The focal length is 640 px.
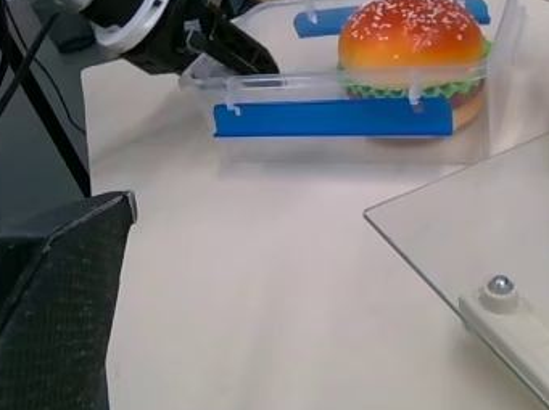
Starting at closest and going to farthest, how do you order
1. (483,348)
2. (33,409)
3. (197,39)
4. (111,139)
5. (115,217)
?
(33,409) < (115,217) < (483,348) < (197,39) < (111,139)

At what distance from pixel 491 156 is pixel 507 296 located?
146 millimetres

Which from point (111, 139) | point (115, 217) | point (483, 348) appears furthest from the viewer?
point (111, 139)

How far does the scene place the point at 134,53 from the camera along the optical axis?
39.3 centimetres

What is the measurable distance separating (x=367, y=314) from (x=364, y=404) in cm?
4.8

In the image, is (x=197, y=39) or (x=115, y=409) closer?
(x=115, y=409)

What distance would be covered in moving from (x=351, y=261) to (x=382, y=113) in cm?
8.5

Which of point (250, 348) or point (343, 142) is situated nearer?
point (250, 348)

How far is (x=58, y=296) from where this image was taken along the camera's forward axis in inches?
3.00

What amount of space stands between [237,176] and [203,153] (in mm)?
46

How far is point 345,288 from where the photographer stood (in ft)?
1.014

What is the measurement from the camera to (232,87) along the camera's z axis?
373 millimetres

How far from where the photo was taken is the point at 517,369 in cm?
22.3

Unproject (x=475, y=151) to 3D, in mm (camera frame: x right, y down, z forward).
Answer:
(118, -31, 363)

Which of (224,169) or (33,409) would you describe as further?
(224,169)

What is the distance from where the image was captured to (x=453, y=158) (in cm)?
36.8

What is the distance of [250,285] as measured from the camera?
1.090ft

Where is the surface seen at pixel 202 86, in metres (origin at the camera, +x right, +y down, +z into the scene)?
(-0.043, -0.072, 0.381)

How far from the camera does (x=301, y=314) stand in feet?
0.998

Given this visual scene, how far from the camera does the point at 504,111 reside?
39.2 cm

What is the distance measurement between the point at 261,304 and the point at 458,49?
17.6cm

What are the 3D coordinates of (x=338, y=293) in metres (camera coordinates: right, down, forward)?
(0.031, 0.042, 0.308)

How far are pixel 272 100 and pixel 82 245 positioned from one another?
29.3cm
